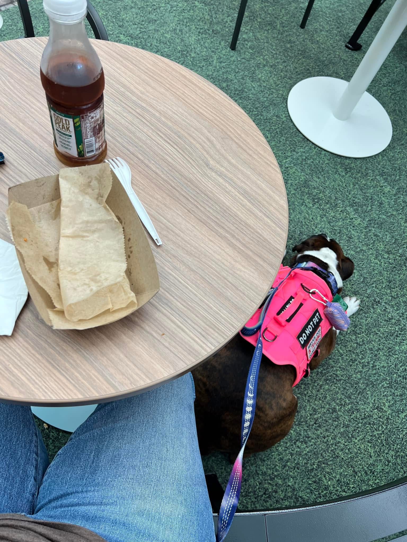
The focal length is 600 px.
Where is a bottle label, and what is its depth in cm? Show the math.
Position in the image: (78, 131)
Edges: (52, 128), (104, 135)
Size in the image = √((104 - 52)² + (135 - 128)²) = 52 px
Real size ≈ 7.6 cm
Distance from the camera = focal length × real size / size in the image = 600 × 7.6 / 52 = 87.7 cm
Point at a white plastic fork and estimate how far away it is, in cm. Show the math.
Position in the image: (132, 194)
Edges: (114, 159), (159, 244)
Size in the image = √((159 - 114)² + (244 - 159)²) = 96 px
Real size ≈ 15.1 cm
Distance from the camera = focal length × real size / size in the image = 600 × 15.1 / 96 = 94.4 cm
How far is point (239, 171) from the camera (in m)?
1.00
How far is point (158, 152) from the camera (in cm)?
99.2
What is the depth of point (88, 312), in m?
0.79
